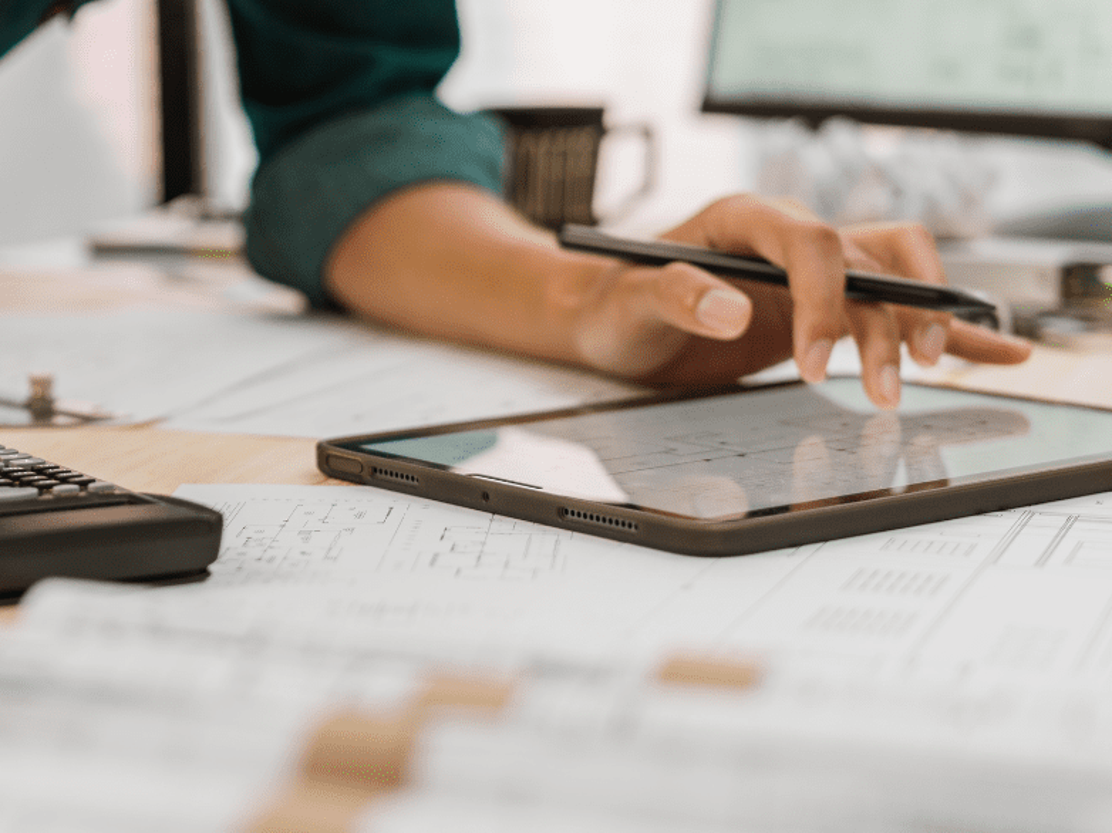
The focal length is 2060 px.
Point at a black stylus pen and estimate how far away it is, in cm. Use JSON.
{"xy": [777, 277], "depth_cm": 78.8}
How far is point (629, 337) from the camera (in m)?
0.835
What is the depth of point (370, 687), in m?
0.455
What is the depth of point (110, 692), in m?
0.455
